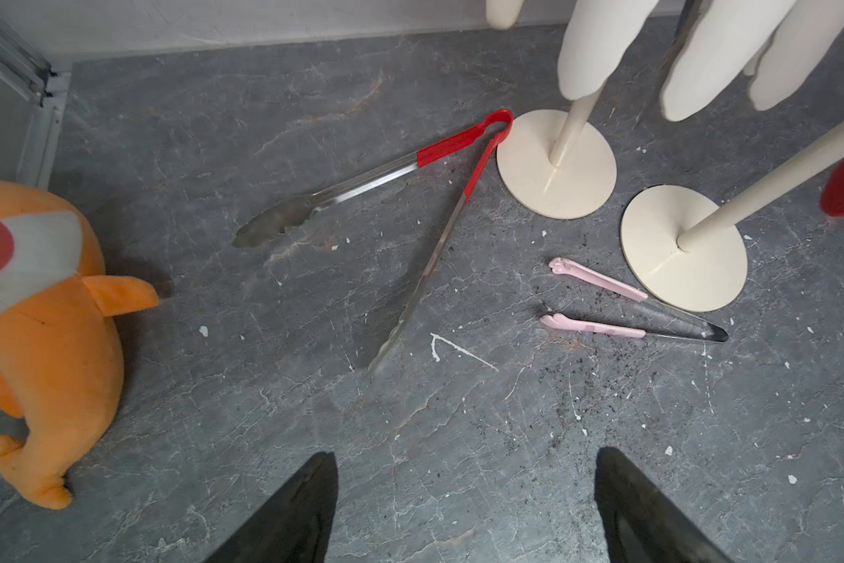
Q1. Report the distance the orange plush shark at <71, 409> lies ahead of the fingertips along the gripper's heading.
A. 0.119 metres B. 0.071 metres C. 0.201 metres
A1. A.

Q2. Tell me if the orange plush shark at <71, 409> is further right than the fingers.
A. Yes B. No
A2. B.

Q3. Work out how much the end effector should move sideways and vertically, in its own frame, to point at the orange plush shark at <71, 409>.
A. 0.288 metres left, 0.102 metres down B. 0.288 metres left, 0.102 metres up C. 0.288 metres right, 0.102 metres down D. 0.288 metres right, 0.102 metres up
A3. A.

